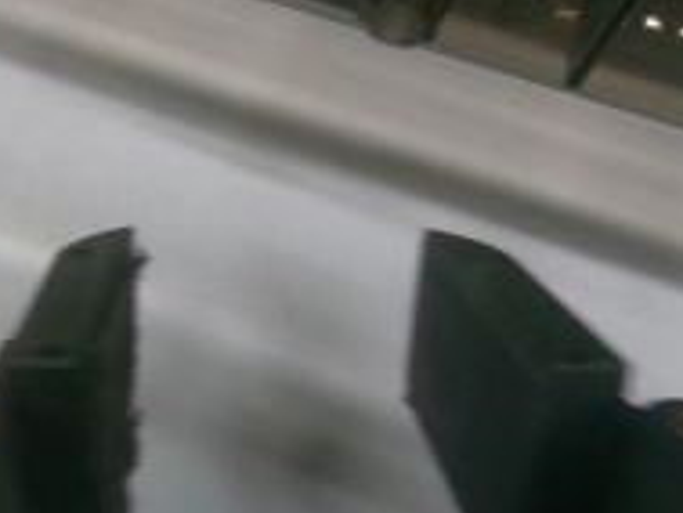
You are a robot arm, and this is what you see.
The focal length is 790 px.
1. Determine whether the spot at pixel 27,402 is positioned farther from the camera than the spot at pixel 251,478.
No
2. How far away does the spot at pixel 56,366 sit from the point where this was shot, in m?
0.066 meters
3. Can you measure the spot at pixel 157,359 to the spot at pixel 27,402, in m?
0.078 meters
